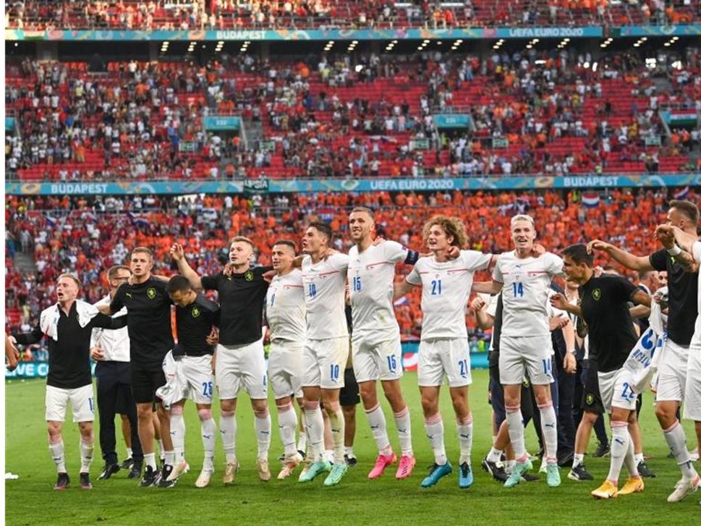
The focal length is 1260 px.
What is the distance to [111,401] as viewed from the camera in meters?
14.2

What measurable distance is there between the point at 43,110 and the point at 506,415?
41186 millimetres

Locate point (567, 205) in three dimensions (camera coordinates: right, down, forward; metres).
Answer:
(8.10, -2.13, 46.80)

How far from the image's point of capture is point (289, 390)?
502 inches

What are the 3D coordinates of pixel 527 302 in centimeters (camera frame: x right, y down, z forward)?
(163, 37, 1162)

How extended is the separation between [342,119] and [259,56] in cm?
621

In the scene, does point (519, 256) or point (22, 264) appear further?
point (22, 264)

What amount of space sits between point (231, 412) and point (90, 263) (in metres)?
29.5

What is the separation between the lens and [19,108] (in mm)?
49828

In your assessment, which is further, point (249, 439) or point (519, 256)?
point (249, 439)

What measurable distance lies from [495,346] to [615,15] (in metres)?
44.1

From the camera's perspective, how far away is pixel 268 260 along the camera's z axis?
39958mm

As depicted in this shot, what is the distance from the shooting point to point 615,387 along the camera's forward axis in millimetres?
10883

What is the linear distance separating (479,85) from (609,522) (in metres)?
45.0

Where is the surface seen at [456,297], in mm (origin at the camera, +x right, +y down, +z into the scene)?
(991, 317, 11711)

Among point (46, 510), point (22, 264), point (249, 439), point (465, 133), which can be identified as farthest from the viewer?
point (465, 133)

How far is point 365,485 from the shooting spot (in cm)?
1196

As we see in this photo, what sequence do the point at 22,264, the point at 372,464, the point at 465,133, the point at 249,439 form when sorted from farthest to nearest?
the point at 465,133 → the point at 22,264 → the point at 249,439 → the point at 372,464

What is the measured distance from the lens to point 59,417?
41.9 feet

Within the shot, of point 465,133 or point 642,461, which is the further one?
point 465,133

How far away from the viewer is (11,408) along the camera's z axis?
78.1ft

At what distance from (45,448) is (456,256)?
25.4 feet

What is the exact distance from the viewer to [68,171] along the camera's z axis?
46407 millimetres
